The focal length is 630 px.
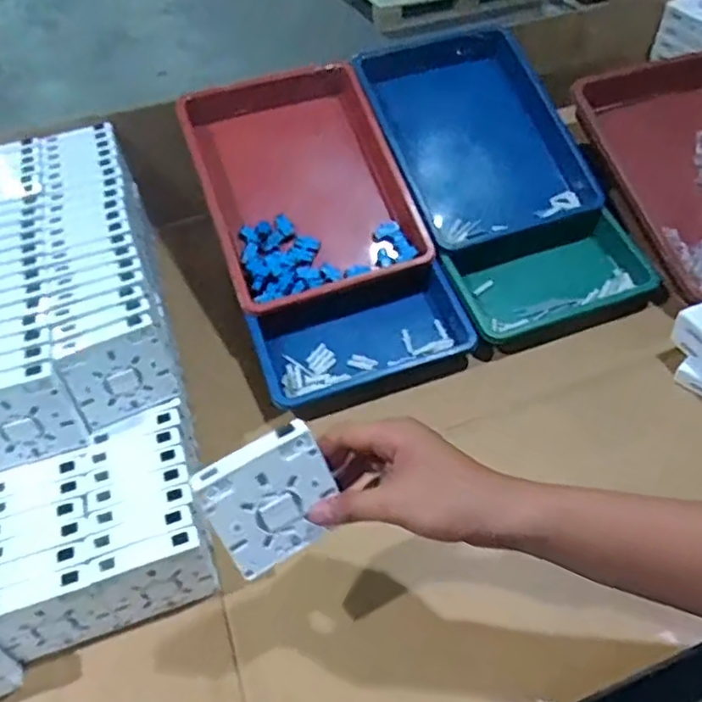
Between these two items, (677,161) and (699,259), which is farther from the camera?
(677,161)

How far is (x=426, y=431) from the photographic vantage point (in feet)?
1.43

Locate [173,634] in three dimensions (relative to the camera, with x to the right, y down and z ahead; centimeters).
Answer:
(-15.1, 24.2, 53.4)

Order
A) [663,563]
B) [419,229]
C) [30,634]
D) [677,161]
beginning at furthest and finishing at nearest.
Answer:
[677,161] > [419,229] > [30,634] > [663,563]

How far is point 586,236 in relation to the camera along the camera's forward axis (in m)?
0.79

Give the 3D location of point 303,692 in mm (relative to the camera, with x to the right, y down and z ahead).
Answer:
(-38, 272, 500)

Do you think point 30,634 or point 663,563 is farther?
point 30,634

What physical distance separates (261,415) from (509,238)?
14.91 inches

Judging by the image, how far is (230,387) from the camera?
72.4 cm

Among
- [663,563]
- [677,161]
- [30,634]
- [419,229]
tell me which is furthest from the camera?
[677,161]

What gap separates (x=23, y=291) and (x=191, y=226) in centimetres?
32.5

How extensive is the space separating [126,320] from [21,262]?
0.493 ft

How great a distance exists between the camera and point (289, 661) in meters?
0.51

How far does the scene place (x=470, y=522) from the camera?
1.307ft

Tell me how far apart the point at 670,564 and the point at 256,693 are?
0.33 meters

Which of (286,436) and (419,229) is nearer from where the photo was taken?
(286,436)

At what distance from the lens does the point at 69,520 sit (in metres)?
0.52

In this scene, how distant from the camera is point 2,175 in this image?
709mm

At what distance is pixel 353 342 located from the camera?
28.68 inches

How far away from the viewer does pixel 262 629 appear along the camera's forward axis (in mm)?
532

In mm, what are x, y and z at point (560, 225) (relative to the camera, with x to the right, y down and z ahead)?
(263, -157, 786)

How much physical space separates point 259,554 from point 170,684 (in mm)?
169

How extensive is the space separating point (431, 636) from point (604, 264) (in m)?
0.50
